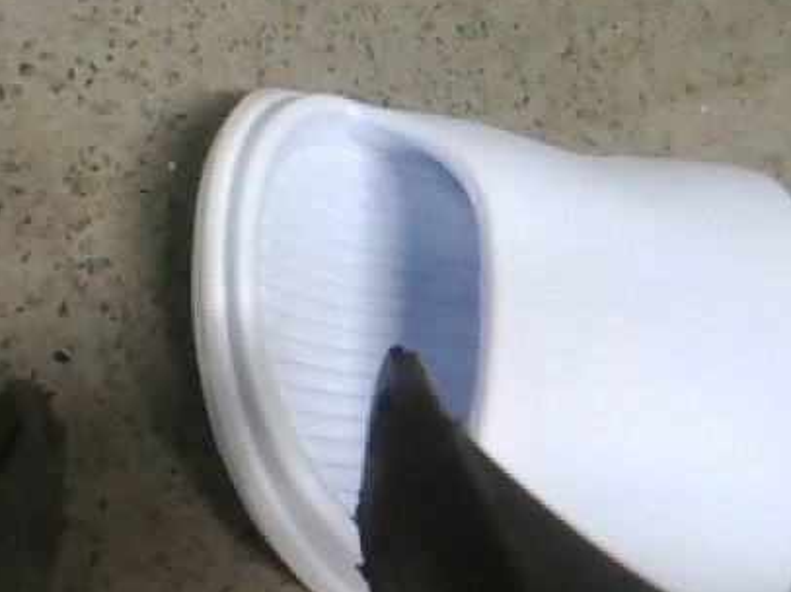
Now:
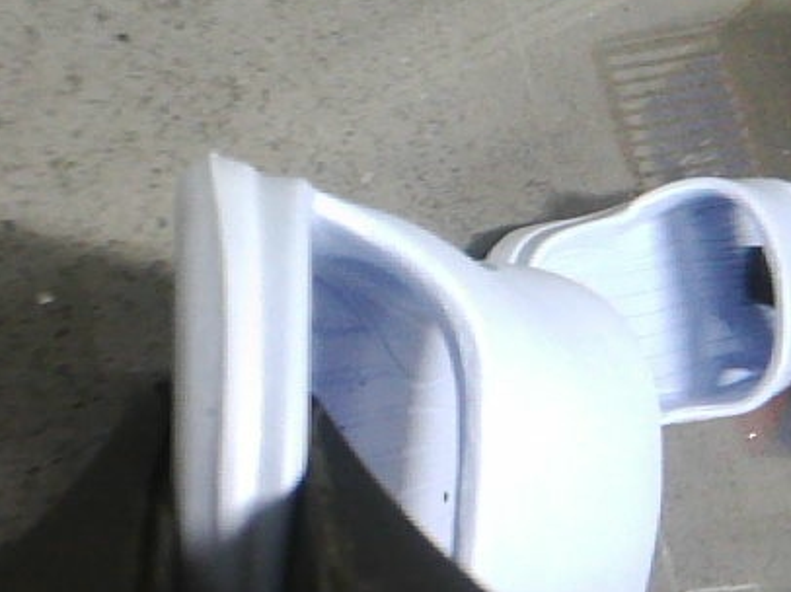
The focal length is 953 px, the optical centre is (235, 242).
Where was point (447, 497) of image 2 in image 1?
out of view
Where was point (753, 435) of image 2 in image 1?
out of view
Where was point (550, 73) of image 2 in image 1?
out of view
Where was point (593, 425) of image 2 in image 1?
out of view
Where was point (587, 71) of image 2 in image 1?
out of view
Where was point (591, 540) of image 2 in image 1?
out of view
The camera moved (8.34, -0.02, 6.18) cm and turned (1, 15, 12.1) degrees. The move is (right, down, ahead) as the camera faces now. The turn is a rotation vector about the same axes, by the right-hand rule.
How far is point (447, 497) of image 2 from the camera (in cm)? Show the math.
Same point in image 1: out of view, so can't triangulate
Depth ≈ 15.2 cm
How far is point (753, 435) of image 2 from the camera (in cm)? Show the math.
Same point in image 1: out of view, so can't triangulate
Depth ≈ 52.0 cm
